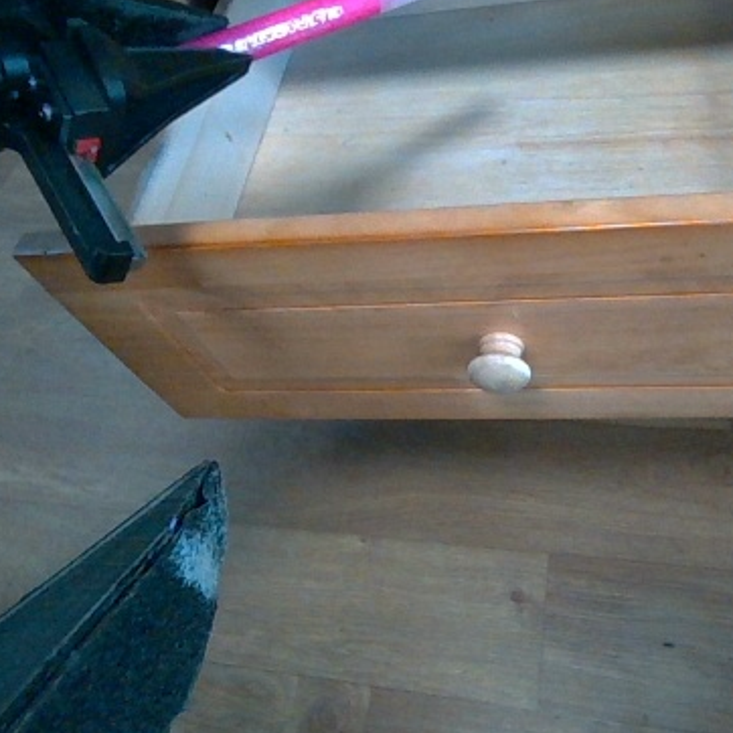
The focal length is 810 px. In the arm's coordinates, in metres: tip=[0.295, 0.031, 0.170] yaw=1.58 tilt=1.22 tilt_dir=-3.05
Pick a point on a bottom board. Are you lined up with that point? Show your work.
Bottom board: at (574, 88)
Going straight down, the gripper lands: below the image
Error right in the image ≈ 0.006 m
Error up in the image ≈ 0.346 m
Image right, in the arm's axes = (cos(yaw), sin(yaw)) = (cos(1.58), sin(1.58)) = (-0.009, 1.000)
Image up, in the arm's axes = (-sin(yaw), cos(yaw)) = (-1.000, -0.009)
Move = error right × image right + error up × image up = 0.006 × (-0.009, 1.000) + 0.346 × (-1.000, -0.009) = (-0.346, 0.003) m
New position = tip + move = (0.295, 0.031) + (-0.346, 0.003) = (-0.051, 0.034) m
Distance to move = √((-0.346)² + 0.003²) = 0.346 m
Lined up (within 0.02 m)? 0.346 ≥ 0.02, so no
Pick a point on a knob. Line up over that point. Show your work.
Knob: at (501, 365)
Going straight down, the gripper lands: below the image
Error right in the image ≈ -0.033 m
Error up in the image ≈ 0.133 m
Image right, in the arm's axes = (cos(yaw), sin(yaw)) = (cos(1.58), sin(1.58)) = (-0.009, 1.000)
Image up, in the arm's axes = (-sin(yaw), cos(yaw)) = (-1.000, -0.009)
Move = error right × image right + error up × image up = -0.033 × (-0.009, 1.000) + 0.133 × (-1.000, -0.009) = (-0.133, -0.034) m
New position = tip + move = (0.295, 0.031) + (-0.133, -0.034) = (0.162, -0.003) m
Distance to move = √((-0.133)² + (-0.034)²) = 0.137 m
Already lined up (within 0.02 m)? 0.137 ≥ 0.02, so no
